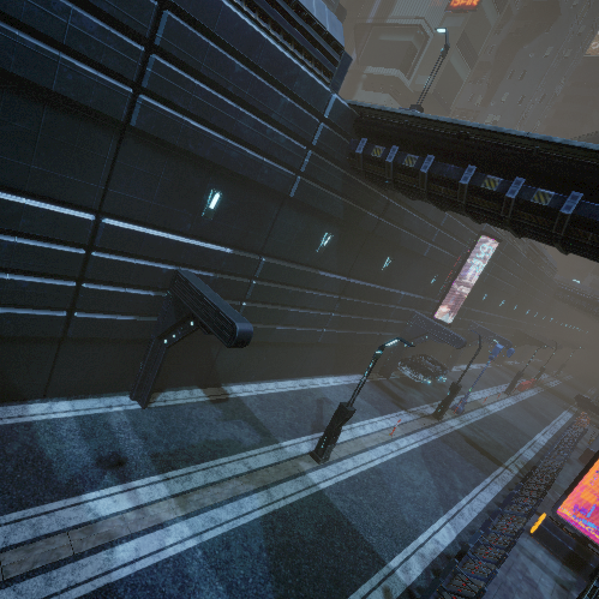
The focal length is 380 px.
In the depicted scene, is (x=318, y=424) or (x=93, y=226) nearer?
(x=93, y=226)

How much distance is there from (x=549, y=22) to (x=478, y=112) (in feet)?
40.0

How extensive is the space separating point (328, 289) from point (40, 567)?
45.4 feet

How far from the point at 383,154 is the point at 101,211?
9228 mm

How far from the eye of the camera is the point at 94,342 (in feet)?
37.0

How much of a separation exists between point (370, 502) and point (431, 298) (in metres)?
17.0

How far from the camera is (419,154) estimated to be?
1299cm

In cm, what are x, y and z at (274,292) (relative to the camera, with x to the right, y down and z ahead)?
(-107, -28, 1551)

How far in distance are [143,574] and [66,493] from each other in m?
2.66

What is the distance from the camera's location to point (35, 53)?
23.7 ft

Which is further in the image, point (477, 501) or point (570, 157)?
point (477, 501)

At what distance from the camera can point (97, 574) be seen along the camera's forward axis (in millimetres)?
7531

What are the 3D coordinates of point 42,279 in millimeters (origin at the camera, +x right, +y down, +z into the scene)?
(-6563, -516, 9288)

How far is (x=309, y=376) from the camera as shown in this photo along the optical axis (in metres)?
21.3

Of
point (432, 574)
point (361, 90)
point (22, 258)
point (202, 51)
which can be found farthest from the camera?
point (361, 90)

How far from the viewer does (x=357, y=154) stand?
13984 mm

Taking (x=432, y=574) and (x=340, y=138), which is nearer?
(x=432, y=574)

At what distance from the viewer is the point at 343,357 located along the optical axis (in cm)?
2277

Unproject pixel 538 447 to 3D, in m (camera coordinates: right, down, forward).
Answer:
(16.06, 10.04, 27.44)

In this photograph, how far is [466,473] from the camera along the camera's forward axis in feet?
62.6

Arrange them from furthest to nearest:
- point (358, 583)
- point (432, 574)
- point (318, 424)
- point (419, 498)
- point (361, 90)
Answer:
point (361, 90)
point (318, 424)
point (419, 498)
point (432, 574)
point (358, 583)

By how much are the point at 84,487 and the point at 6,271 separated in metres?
5.64

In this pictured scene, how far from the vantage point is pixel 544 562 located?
15260 mm
